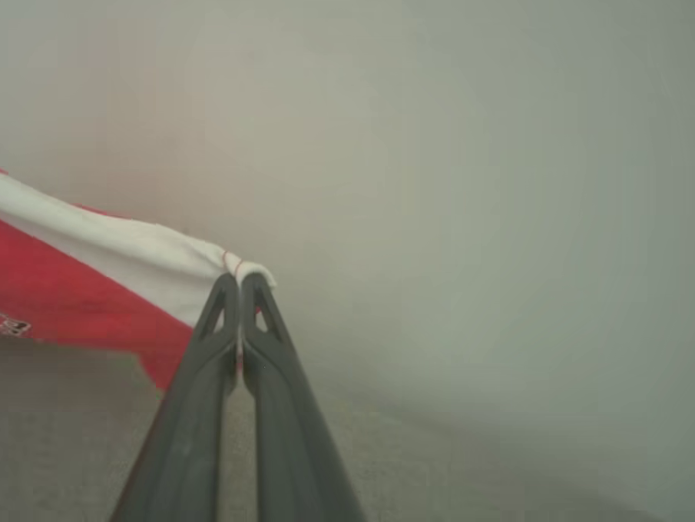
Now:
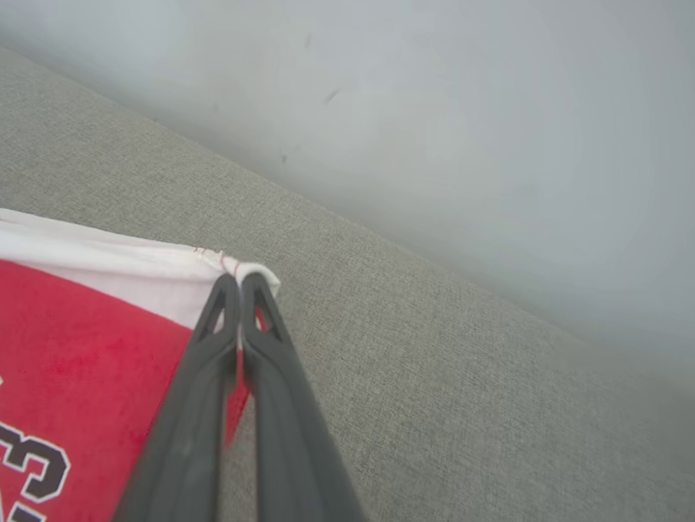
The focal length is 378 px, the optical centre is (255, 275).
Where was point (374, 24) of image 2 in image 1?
[203, 182]
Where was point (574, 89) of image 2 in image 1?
[360, 225]
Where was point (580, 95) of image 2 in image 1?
[366, 230]
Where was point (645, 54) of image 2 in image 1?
[401, 196]
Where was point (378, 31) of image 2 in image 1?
[208, 187]
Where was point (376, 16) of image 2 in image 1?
[204, 177]
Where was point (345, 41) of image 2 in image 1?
[184, 195]
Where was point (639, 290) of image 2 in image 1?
[470, 388]
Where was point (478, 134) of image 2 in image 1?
[302, 265]
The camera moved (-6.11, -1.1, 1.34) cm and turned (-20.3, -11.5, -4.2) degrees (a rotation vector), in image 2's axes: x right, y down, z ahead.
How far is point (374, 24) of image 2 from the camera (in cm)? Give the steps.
Same point in image 1: (203, 182)
Lens distortion: small
With the camera's turn undone = (203, 182) rotated by (20.3, 11.5, 4.2) degrees = (291, 18)
Disparity in x = 291 - 374 = -83 px
Pixels from centre = 291 - 255 = 36 px
Depth = (focal length * move right - pixels from centre * move ahead) / disparity = (378 * (-6.11) - 36 * 1.34) / (-83) = (-2309.58 - 48.24) / (-83) = -2357.82 / (-83) = 28.4 cm
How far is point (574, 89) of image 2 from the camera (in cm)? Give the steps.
Same point in image 1: (360, 225)
Lens distortion: too large to triangulate
Estimated depth: about 24.6 cm
